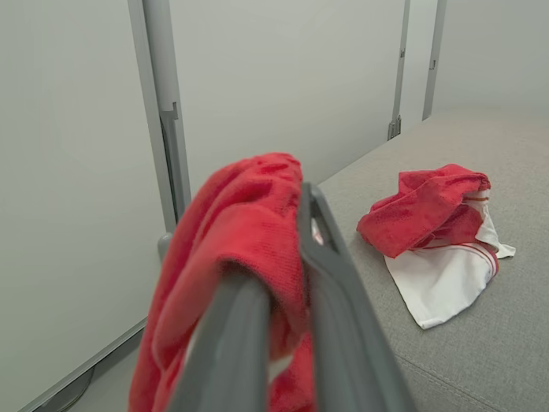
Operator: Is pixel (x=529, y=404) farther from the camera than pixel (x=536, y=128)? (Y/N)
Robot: N
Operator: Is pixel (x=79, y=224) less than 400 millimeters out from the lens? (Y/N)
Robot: N
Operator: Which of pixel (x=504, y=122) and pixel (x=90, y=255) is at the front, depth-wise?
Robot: pixel (x=90, y=255)
